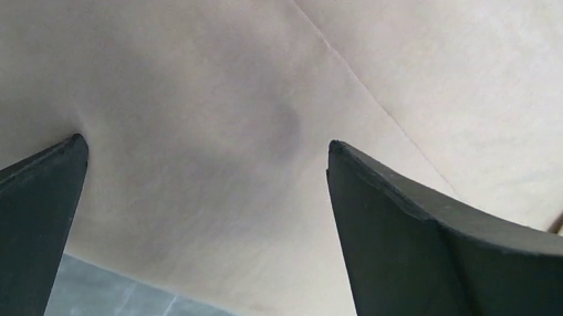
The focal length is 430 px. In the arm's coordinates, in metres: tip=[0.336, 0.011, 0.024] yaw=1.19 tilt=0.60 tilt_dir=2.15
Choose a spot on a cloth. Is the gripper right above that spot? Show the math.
Cloth: pixel (215, 2)
Spot straight below the gripper: (188, 127)
Offset right in the image ≈ 0.010 m
Offset up in the image ≈ 0.046 m
Image right, in the arm's axes = (cos(yaw), sin(yaw)) = (cos(1.19), sin(1.19)) = (0.372, 0.928)
Image up, in the arm's axes = (-sin(yaw), cos(yaw)) = (-0.928, 0.372)
Move = offset right * image right + offset up * image up = 0.010 * (0.372, 0.928) + 0.046 * (-0.928, 0.372) = (-0.039, 0.026) m
Goal = tip + move = (0.336, 0.011) + (-0.039, 0.026) = (0.297, 0.037) m
Length of the move = sqrt((-0.039)^2 + 0.026^2) = 0.047 m
Lined up (within 0.02 m)? 0.047 >= 0.02, so no
